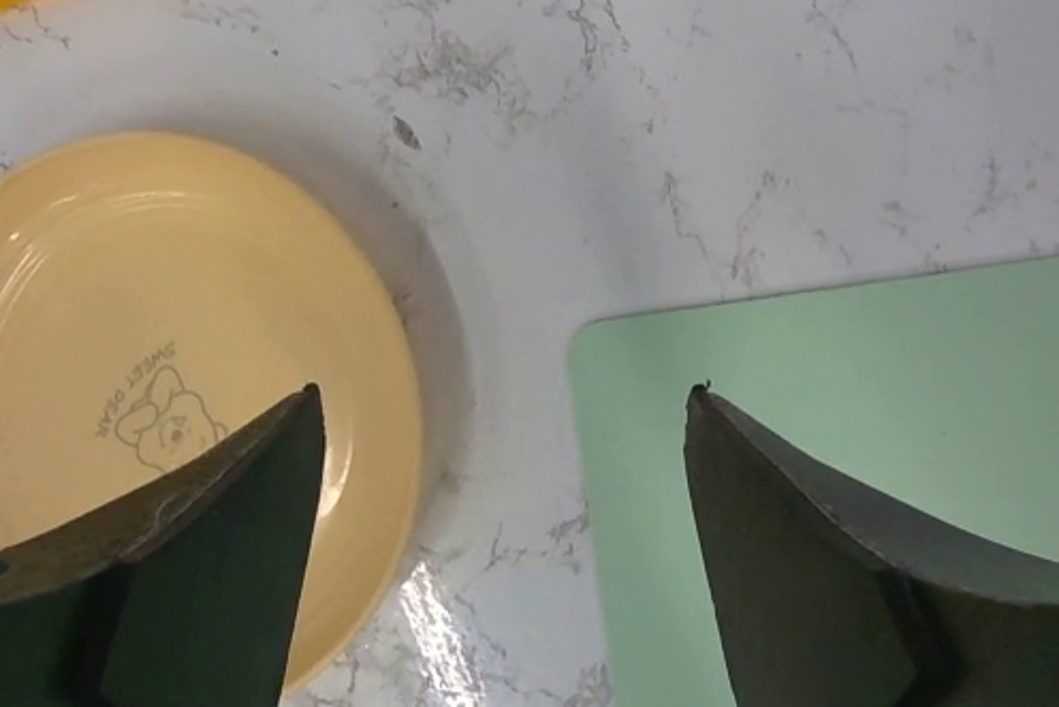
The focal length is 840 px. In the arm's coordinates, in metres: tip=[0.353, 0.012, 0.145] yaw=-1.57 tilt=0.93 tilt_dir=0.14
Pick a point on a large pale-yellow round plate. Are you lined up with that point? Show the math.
Large pale-yellow round plate: at (135, 293)
Spot straight below the gripper: (575, 378)
Offset right in the image ≈ -0.156 m
Offset up in the image ≈ 0.030 m
Image right, in the arm's axes = (cos(yaw), sin(yaw)) = (cos(-1.57), sin(-1.57)) = (0.001, -1.000)
Image up, in the arm's axes = (-sin(yaw), cos(yaw)) = (1.000, 0.001)
Move = offset right * image right + offset up * image up = -0.156 * (0.001, -1.000) + 0.030 * (1.000, 0.001) = (0.030, 0.156) m
New position = tip + move = (0.353, 0.012) + (0.030, 0.156) = (0.383, 0.168) m
Length of the move = sqrt(0.030^2 + 0.156^2) = 0.159 m
Lined up (within 0.02 m)? 0.159 >= 0.02, so no
